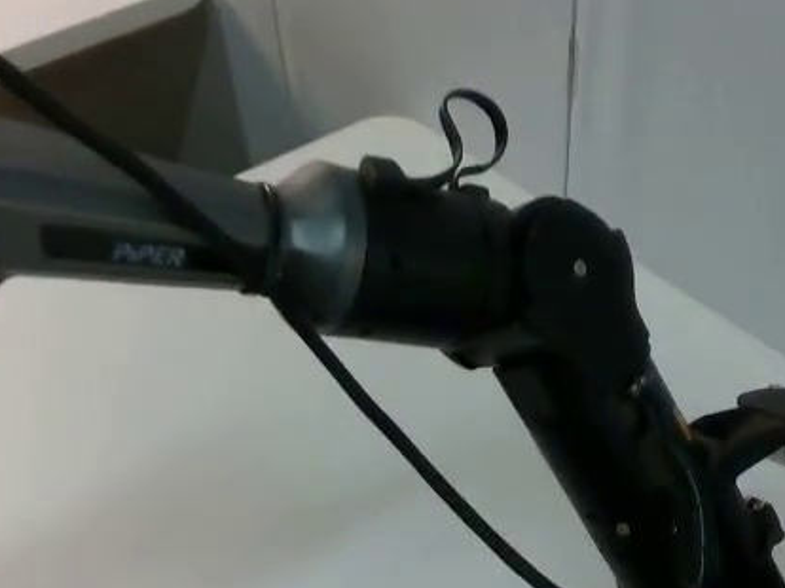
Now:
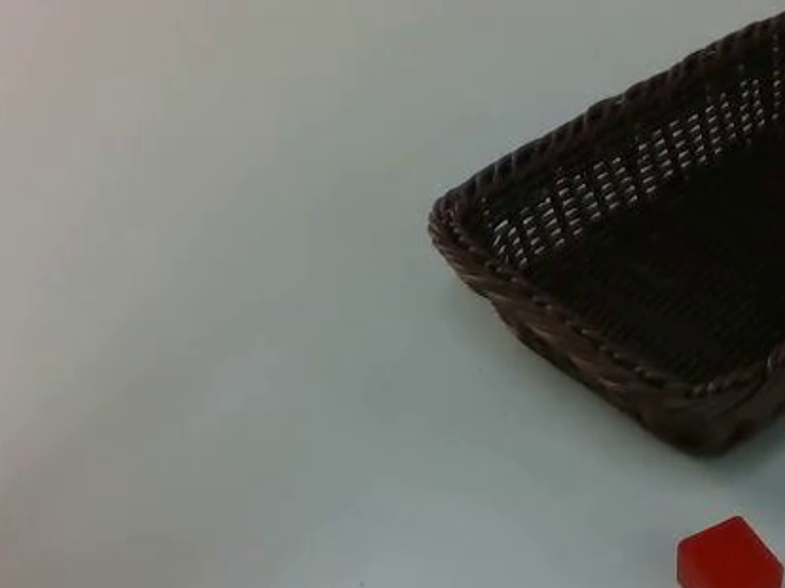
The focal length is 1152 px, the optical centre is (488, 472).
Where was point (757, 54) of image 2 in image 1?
out of view
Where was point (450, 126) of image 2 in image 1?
[555, 569]
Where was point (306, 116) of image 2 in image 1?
[409, 520]
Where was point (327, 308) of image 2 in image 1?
out of view
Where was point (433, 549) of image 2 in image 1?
out of view
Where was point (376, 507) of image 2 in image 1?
out of view
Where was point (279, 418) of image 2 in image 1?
out of view
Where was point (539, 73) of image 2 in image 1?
hidden
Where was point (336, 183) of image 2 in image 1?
out of view
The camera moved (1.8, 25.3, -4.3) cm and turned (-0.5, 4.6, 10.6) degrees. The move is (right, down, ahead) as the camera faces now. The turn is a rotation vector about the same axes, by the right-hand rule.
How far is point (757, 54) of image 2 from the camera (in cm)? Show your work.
Match in image 1: out of view, so can't triangulate
Depth by eye ≈ 60.7 cm
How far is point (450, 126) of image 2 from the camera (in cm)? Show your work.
Match in image 1: (555, 569)
Lens distortion: small
Without the rotation = (555, 569) rotated by (0.5, -4.6, -10.6) degrees = (479, 553)
Shift in y = 553 − 126 = 427 px
Pixels from centre = 553 − 472 = 81 px
Depth = (focal length × move down − pixels from centre × move ahead) / shift = (1152 × 25.3 − 81 × (-4.3)) / 427 = (29145.6 − (-348.3)) / 427 = 29493.9 / 427 = 69.1 cm
